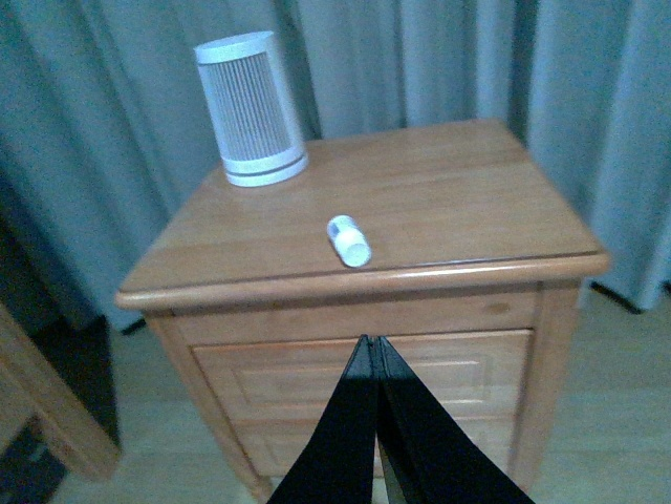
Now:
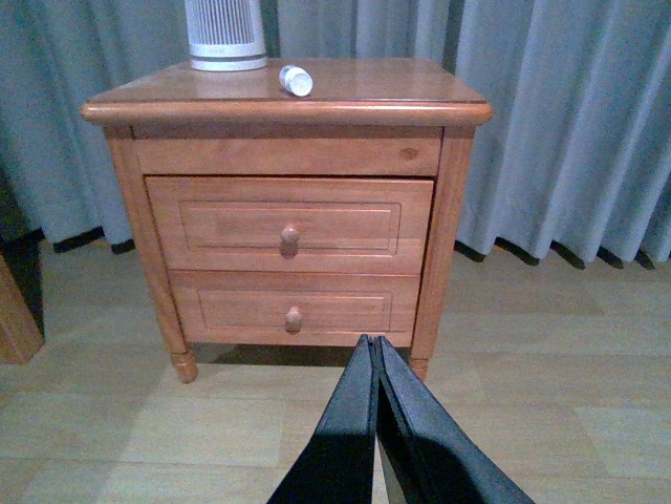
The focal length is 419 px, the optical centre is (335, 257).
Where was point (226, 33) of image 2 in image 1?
[260, 143]
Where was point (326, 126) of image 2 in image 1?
[391, 291]
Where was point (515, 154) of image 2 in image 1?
[608, 198]
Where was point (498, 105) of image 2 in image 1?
[583, 147]
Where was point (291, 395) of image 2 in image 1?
out of view
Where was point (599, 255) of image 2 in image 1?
out of view
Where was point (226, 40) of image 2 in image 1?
[261, 152]
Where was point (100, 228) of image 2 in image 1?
hidden
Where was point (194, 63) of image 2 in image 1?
[229, 177]
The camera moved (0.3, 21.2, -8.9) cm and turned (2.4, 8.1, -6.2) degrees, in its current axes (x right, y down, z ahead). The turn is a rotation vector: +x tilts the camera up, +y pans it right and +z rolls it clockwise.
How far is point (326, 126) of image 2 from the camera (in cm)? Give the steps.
In image 1: (391, 291)
Lens distortion: small
Corrected for the turn = (391, 291) rotated by (-2.4, -8.1, 6.2) degrees = (327, 311)
Shift in y = 311 - 126 = 185 px
Pixels from centre = 311 - 257 = 54 px
Depth = (focal length * move down - pixels from centre * move ahead) / shift = (419 * 21.2 - 54 * (-8.9)) / 185 = (8882.8 - (-480.6)) / 185 = 9363.4 / 185 = 50.6 cm
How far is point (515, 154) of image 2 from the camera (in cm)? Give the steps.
In image 1: (608, 198)
Lens distortion: small
Corrected for the turn = (608, 198) rotated by (-2.4, -8.1, 6.2) degrees = (533, 244)
Shift in y = 244 - 154 = 90 px
Pixels from centre = 244 - 257 = -13 px
Depth = (focal length * move down - pixels from centre * move ahead) / shift = (419 * 21.2 - (-13) * (-8.9)) / 90 = (8882.8 - 115.7) / 90 = 8767.1 / 90 = 97.4 cm
